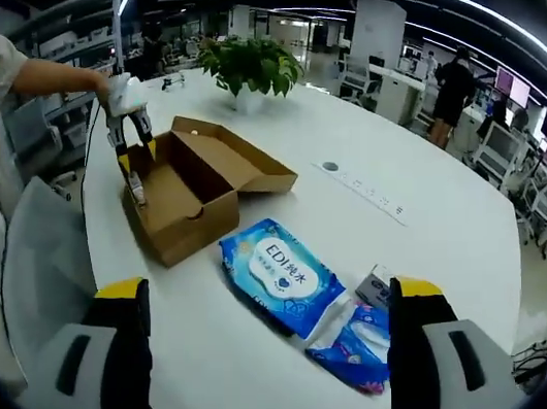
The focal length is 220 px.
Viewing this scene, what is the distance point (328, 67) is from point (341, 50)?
92.6 cm

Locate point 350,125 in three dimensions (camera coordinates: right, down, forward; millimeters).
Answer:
(304, -306, 773)

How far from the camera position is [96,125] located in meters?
0.731

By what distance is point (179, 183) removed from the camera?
468 mm

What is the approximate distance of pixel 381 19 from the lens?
3246mm

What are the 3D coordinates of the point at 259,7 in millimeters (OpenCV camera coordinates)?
(-360, -5578, 4273)

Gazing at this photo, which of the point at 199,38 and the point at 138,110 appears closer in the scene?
the point at 138,110

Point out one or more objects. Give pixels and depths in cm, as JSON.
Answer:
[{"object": "potted plant", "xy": [246, 62], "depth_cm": 61.1}, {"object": "blue soft wipes pack", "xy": [282, 273], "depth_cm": 29.7}, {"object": "box", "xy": [185, 191], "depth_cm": 45.3}, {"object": "small white carton", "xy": [376, 288], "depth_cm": 27.3}, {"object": "power strip", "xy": [365, 191], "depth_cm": 49.4}]

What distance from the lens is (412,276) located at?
0.328m

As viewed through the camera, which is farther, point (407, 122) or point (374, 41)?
point (374, 41)

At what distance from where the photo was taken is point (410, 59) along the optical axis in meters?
3.610

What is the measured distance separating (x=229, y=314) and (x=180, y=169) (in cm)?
37.4

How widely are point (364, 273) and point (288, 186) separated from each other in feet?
0.750

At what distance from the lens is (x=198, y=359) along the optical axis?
226mm

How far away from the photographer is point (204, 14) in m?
4.140

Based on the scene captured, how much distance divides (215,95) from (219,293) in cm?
96.5

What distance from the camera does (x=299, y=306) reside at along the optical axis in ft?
0.872
